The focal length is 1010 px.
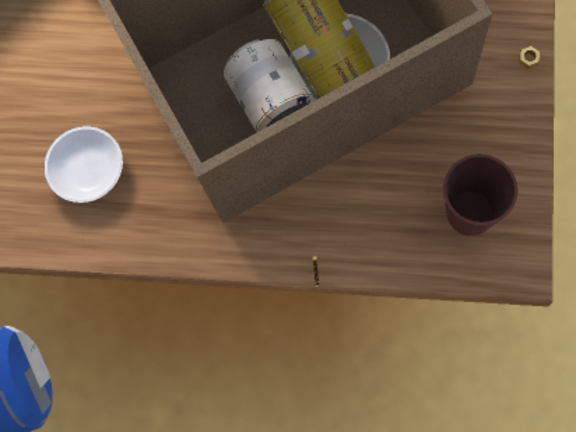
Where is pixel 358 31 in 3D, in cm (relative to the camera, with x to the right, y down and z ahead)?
(7.5, -19.5, 106.3)

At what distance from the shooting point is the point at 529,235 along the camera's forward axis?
1.018 m

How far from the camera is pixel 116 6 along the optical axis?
0.942 m

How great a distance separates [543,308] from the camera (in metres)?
1.655

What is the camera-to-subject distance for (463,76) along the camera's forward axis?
3.341 ft

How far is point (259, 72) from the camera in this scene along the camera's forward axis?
989 mm

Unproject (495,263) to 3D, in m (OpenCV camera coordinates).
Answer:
(0.208, 0.048, 1.013)

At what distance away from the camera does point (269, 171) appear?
3.175ft

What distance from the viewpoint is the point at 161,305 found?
1.700 m

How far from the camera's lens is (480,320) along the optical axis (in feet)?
5.436

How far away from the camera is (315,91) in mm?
1009
